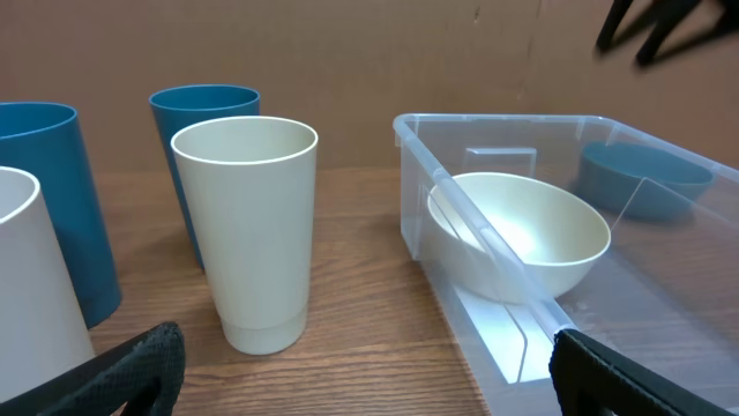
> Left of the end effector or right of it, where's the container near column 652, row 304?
right
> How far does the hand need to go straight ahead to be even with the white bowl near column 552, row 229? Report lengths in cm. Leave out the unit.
28.1
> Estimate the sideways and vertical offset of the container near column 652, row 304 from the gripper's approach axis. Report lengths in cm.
right 27.8 / down 17.3
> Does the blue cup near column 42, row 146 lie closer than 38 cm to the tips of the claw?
yep
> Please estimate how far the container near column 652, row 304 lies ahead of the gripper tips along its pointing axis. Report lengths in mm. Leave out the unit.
217
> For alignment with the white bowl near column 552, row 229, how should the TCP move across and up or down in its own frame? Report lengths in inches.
right 7.7 / down 4.9
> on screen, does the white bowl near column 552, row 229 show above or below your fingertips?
above
